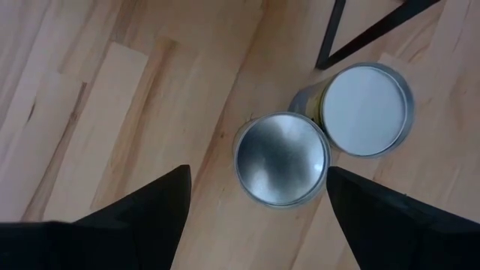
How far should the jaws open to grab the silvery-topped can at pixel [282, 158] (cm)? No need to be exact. 7 centimeters
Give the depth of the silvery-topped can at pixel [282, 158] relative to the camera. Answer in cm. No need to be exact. 17 centimeters
